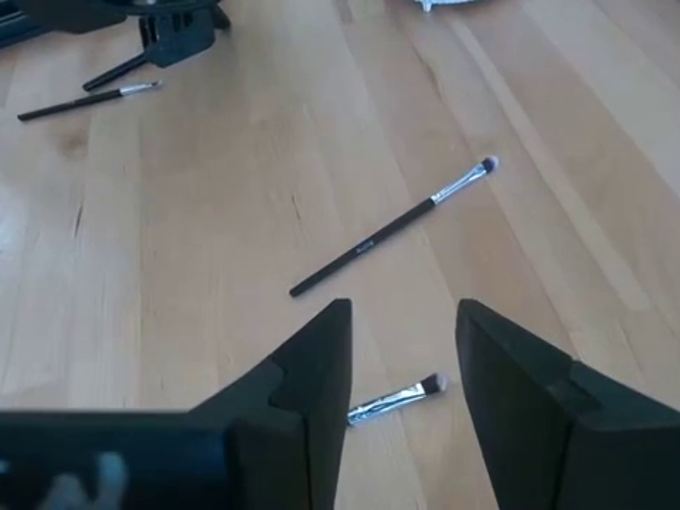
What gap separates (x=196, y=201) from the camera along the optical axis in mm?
339

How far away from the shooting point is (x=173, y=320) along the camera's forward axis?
0.959ft

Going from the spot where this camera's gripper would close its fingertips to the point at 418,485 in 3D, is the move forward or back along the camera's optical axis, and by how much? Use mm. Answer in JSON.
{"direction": "forward", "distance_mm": 106}

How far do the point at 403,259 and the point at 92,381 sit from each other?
0.201 meters

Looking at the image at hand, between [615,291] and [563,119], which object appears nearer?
[615,291]

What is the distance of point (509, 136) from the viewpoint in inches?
11.92

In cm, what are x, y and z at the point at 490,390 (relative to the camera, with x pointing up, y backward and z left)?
(-2.5, -8.4, -2.8)

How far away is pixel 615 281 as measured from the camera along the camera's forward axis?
0.783 feet

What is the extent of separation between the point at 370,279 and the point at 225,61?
0.871 ft

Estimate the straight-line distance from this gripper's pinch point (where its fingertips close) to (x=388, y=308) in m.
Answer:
0.154

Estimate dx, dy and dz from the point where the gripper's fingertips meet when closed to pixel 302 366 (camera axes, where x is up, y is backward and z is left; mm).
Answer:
(2, 36, 21)

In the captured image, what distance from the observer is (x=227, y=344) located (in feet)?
0.903

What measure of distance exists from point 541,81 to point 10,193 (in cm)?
42.8

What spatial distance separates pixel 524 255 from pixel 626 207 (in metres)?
0.066

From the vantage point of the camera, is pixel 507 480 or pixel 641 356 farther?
pixel 641 356

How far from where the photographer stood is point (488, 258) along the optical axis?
0.262 metres

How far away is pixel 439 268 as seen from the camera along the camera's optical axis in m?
0.267

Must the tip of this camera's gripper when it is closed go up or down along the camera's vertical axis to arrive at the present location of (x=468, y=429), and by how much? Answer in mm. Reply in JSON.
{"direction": "down", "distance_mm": 66}

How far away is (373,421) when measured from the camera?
23.3 cm

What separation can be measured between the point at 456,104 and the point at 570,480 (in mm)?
307

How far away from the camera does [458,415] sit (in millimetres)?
225

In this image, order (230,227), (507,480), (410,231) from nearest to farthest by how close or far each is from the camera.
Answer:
(507,480) → (410,231) → (230,227)

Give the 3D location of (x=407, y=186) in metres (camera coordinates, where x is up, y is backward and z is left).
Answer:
(0.045, -0.302, -0.044)

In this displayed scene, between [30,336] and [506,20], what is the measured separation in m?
0.417

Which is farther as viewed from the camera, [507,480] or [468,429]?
[468,429]

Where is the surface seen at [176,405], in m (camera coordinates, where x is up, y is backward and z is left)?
(-0.085, -0.264, 0.092)

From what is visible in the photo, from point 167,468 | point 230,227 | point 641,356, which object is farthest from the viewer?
point 230,227
